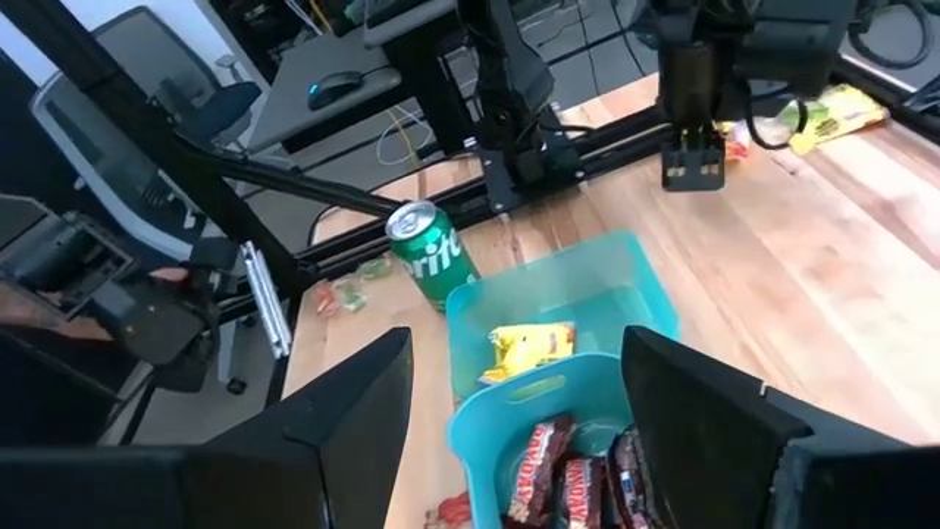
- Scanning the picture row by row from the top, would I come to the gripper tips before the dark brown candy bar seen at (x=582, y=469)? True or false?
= true
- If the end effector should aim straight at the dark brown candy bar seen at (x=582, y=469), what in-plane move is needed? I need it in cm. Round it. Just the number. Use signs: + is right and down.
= 6, 20
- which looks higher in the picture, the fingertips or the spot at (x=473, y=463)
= the fingertips
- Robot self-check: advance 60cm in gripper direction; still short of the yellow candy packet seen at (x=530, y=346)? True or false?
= false
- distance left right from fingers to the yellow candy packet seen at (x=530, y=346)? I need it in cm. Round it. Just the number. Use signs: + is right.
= 4
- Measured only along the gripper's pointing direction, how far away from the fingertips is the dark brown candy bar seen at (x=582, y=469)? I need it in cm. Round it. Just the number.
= 17
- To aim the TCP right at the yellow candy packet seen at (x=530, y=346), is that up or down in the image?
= down
